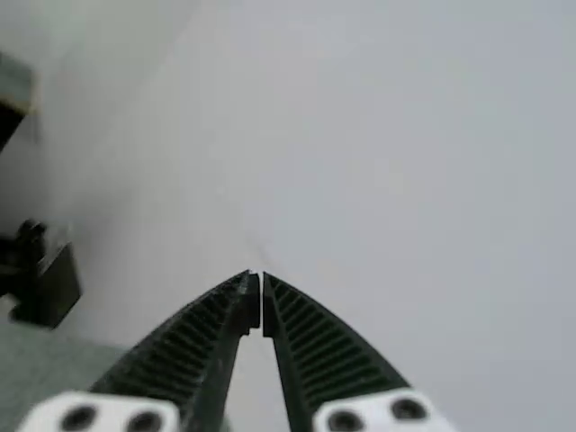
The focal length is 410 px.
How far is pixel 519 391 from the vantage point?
1.262ft

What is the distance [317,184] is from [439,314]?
24.8cm

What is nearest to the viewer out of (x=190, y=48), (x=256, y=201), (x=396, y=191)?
(x=396, y=191)

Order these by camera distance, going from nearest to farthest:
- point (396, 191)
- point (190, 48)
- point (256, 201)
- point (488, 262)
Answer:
point (488, 262), point (396, 191), point (256, 201), point (190, 48)

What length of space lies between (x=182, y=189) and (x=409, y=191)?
1.531 ft

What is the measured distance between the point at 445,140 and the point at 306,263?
242mm

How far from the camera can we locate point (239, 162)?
0.725 metres

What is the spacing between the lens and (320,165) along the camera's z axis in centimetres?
61.0

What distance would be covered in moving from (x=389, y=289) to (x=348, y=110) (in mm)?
271

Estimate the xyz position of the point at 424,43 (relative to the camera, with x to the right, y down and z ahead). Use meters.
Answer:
(0.191, -0.226, 0.556)

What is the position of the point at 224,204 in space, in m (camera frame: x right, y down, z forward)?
(-0.103, -0.010, 0.721)

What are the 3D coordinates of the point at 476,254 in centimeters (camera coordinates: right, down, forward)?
(20.9, 4.7, 44.3)

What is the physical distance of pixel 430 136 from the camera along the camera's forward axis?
51.4 centimetres

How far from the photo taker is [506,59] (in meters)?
0.479

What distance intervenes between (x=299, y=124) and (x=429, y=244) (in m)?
0.294

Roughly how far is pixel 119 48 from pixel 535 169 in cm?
109.5

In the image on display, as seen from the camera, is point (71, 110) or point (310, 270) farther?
point (71, 110)

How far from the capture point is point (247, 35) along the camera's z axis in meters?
0.812

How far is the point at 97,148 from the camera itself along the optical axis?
1077mm

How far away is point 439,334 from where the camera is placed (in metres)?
0.444

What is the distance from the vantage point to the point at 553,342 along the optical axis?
38.0 cm

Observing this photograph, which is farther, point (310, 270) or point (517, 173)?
point (310, 270)
